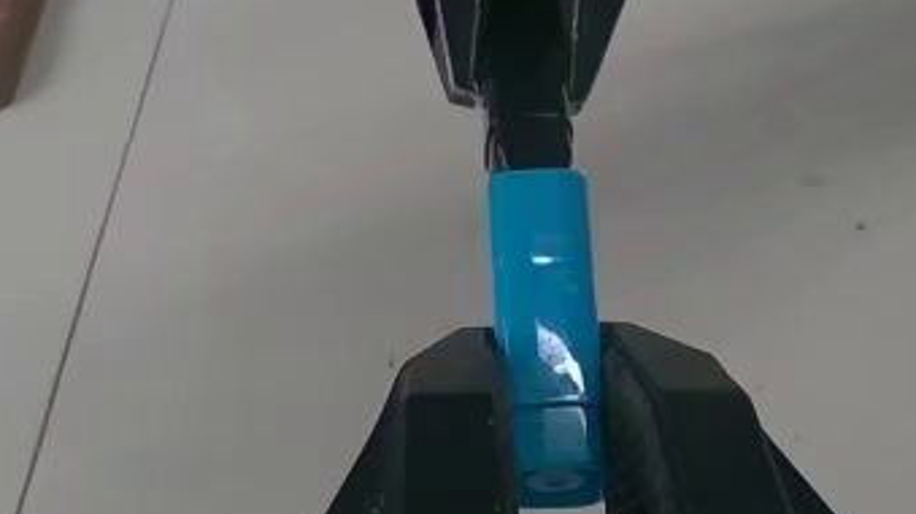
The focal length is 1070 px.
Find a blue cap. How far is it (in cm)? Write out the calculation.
Pixel: (544, 296)
Edge pixels: (538, 170), (554, 508)
Size in pixels = sqrt((554 - 538)^2 + (508 - 170)^2) = 338 px
Real size: about 3.2 cm
Depth = focal length * real size / size in pixels = 1070 * 3.2 / 338 = 10.1 cm
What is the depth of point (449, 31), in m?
0.12
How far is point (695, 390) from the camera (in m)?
0.08
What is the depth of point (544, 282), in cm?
10.0
